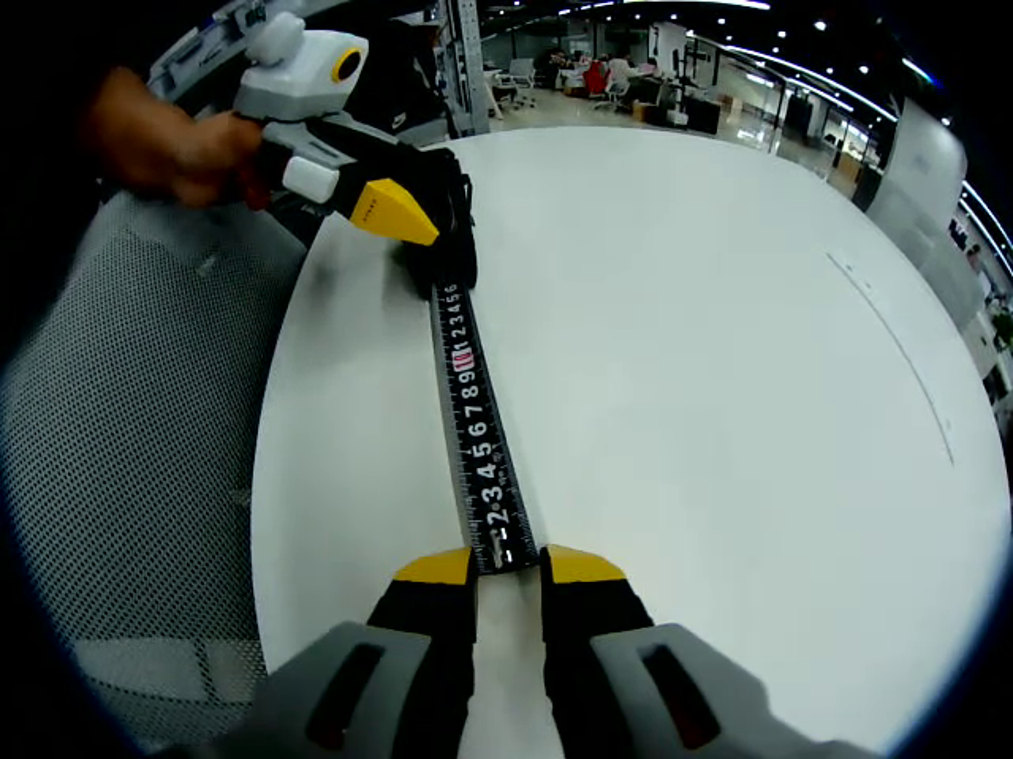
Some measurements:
Operator: How broad is the tape measure? Answer in mm. Say it as you would aloud.
Robot: Twenty-four millimetres
Operator: Find the distance between the tape measure and the camera. Answer in mm. Say it as you would aloud.
Robot: One hundred twenty-five millimetres
